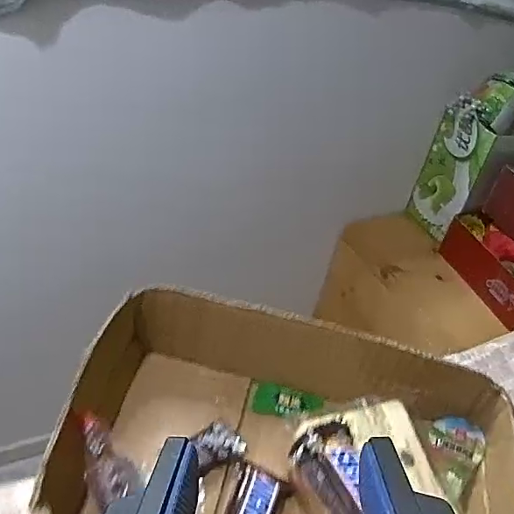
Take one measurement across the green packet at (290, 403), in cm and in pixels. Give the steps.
Actual span ≈ 4.7 cm
Endpoints: (251, 395), (318, 410)
Span in the image = sqrt((318 - 251)^2 + (410 - 395)^2) = 69 px
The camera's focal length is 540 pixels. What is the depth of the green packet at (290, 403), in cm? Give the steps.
Distance = focal length * actual span / span in the image = 540 * 4.7 / 69 = 36.8 cm
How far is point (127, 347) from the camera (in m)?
0.34
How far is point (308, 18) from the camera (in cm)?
60.2
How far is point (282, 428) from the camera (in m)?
0.35
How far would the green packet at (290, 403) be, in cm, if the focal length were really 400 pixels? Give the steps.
Distance = focal length * actual span / span in the image = 400 * 4.7 / 69 = 27.2 cm
